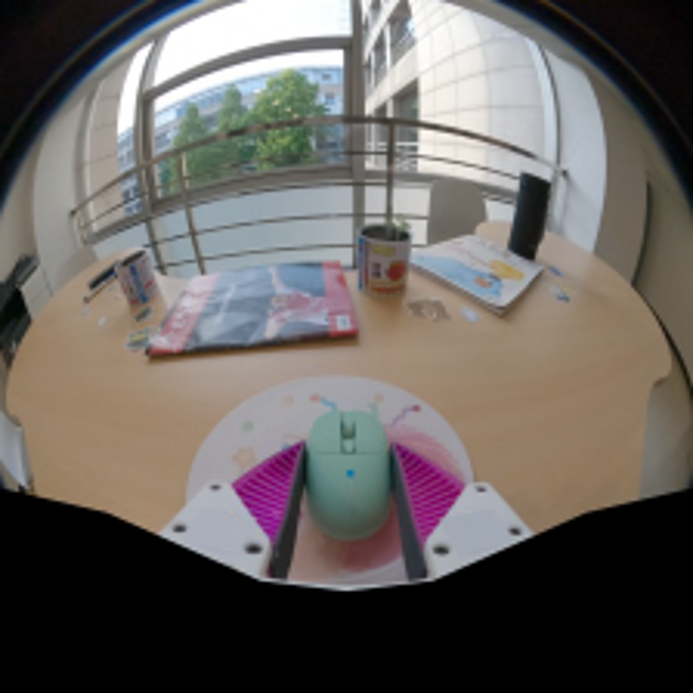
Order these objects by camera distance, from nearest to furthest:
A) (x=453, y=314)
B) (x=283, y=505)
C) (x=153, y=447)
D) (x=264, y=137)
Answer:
(x=283, y=505) → (x=153, y=447) → (x=453, y=314) → (x=264, y=137)

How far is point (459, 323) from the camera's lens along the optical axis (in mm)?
333

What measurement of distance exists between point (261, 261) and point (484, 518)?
196.1 cm

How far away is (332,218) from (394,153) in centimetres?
59.1

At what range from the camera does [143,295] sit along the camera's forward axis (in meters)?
0.38

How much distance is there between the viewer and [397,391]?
9.81 inches

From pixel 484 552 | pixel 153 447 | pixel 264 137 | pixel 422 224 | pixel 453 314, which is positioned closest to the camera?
pixel 484 552

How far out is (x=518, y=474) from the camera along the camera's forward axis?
0.18 meters

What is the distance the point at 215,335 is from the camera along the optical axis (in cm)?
30.9

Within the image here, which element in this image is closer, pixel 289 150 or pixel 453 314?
pixel 453 314

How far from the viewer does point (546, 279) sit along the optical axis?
0.45 meters

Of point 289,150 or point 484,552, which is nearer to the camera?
point 484,552

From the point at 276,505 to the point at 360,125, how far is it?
1.73 m

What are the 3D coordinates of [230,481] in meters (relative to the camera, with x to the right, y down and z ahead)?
(-0.093, 0.108, 0.182)

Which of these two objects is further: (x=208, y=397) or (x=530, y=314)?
(x=530, y=314)

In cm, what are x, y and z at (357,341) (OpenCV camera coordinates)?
(1.2, -0.4, 30.8)

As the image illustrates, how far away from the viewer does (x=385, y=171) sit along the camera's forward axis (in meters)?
1.40

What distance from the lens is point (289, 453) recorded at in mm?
135

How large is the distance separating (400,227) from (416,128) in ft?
4.82

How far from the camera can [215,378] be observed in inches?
10.52

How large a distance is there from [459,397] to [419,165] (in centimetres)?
168.0

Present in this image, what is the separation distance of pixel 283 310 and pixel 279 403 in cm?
14.4

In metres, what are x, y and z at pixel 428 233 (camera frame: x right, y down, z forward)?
(0.389, -0.536, 1.178)
